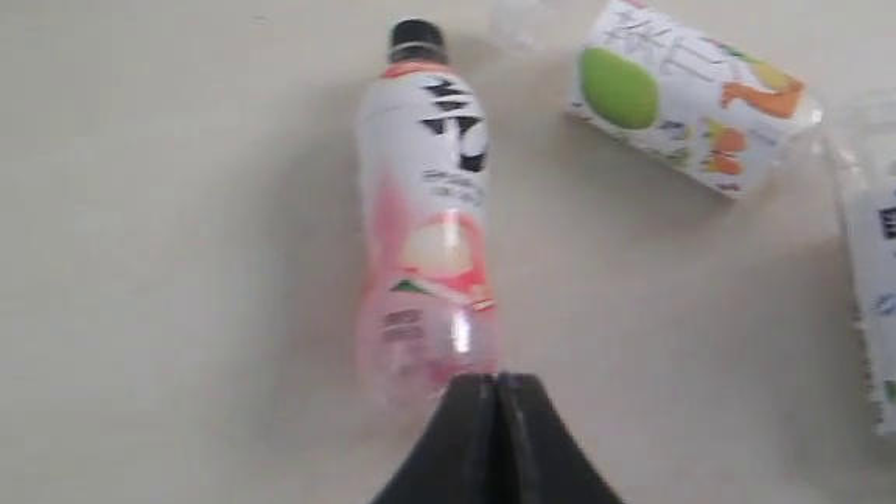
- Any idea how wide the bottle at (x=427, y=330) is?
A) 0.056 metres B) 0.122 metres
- A
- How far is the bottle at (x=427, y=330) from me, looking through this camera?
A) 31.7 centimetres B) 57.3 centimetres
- A
